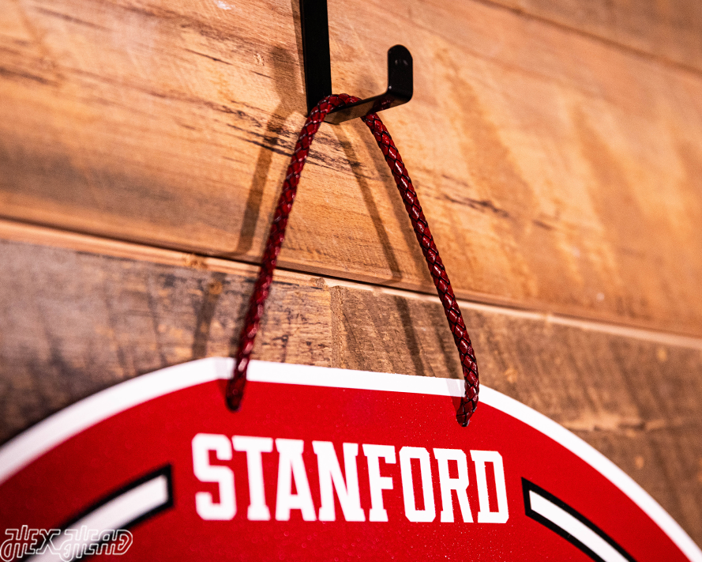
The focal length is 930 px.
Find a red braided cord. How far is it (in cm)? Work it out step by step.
Position in the image: (418, 231)
Endpoints: (305, 122), (463, 426)
Size in pixels = √((463 − 305)² + (426 − 122)²) = 343 px
True size ≈ 11.5 cm
Depth = focal length × true size / size in pixels = 930 × 11.5 / 343 = 31.2 cm
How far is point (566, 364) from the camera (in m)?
0.36
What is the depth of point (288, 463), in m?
0.28
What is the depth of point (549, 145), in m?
0.39
